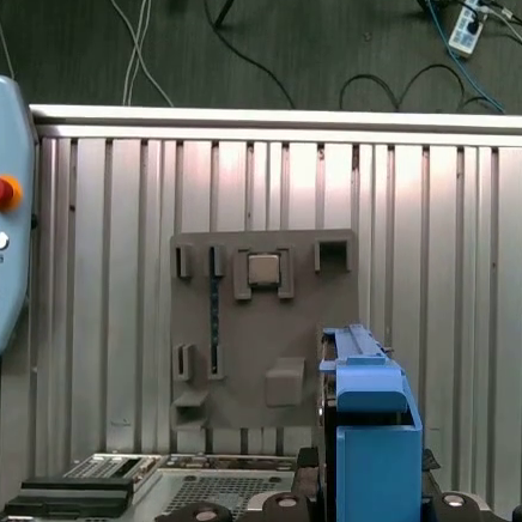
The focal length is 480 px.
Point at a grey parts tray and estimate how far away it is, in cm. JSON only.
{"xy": [255, 293], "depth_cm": 52.8}
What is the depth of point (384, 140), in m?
0.541
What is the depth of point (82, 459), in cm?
52.8
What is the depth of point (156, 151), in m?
0.537
